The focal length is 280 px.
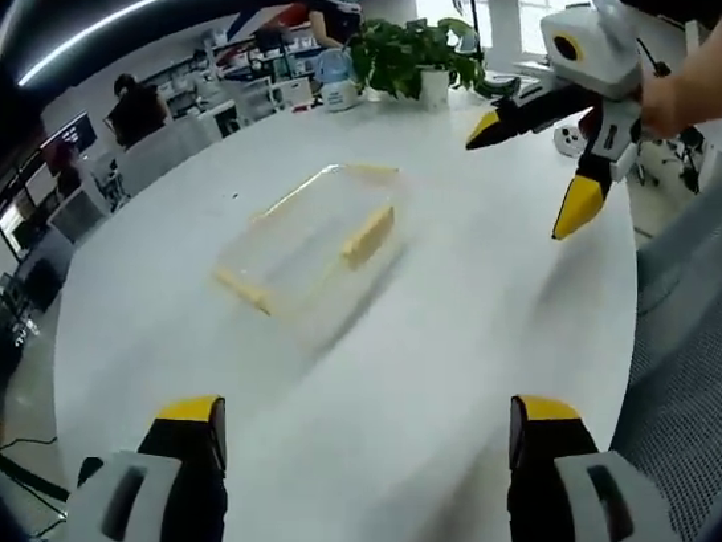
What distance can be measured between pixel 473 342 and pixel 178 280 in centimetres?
35.9

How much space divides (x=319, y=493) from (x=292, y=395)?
0.258ft

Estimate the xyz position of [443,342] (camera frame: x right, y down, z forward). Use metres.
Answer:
(0.062, 0.055, 0.204)

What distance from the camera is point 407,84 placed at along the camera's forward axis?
0.62 metres

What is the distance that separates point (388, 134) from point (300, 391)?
52.0 centimetres

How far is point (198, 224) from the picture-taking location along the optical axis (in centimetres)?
41.9

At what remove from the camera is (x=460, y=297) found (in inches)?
9.05

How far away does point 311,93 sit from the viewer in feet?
8.87

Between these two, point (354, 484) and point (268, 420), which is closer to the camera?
point (354, 484)

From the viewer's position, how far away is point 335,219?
342mm

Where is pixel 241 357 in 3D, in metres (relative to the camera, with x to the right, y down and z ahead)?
(-0.106, 0.076, 0.225)

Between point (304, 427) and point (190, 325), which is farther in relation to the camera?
point (190, 325)

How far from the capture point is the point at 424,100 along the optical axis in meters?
0.64

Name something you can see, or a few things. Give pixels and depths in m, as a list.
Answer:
- table (398, 386): 0.187 m

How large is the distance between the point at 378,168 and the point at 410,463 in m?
0.26

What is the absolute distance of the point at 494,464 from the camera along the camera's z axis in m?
0.13

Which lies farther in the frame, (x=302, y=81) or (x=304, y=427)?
(x=302, y=81)

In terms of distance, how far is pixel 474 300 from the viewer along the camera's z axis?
0.737 feet
